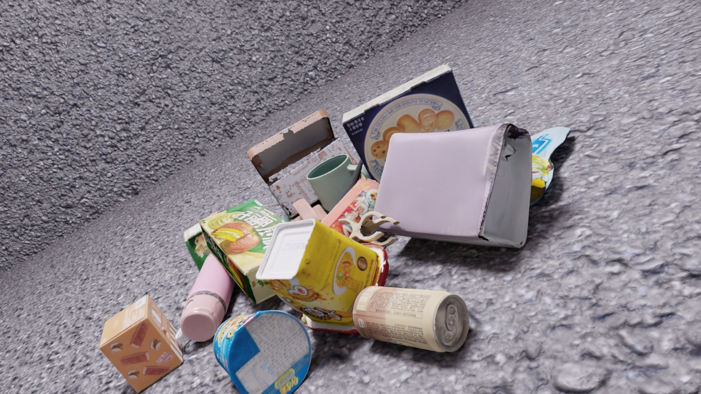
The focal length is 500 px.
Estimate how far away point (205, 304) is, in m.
0.806
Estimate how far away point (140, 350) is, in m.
0.725
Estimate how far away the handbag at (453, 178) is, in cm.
64.6
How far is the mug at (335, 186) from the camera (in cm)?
88.8
